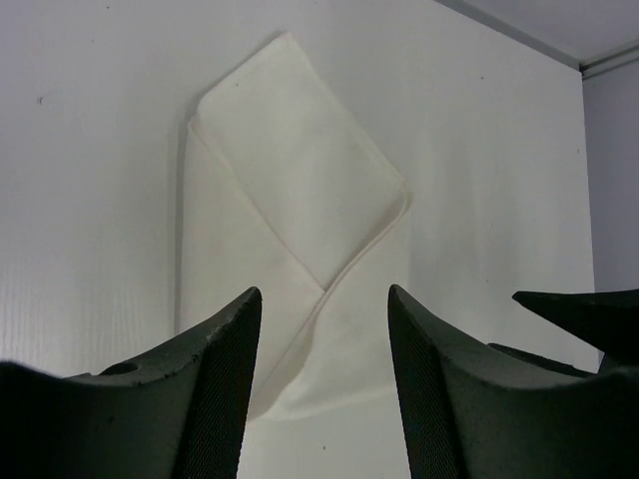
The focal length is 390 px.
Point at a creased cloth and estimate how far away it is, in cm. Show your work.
Pixel: (296, 205)
Edges: (290, 417), (301, 51)
Size in the image = √((301 - 290)² + (417 - 51)²) = 366 px
Physical size ≈ 33.1 cm
Distance = focal length · physical size / size in the image = 390 · 33.1 / 366 = 35.3 cm
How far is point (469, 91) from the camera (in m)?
0.50
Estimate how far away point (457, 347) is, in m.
0.09
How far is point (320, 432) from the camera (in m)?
0.36
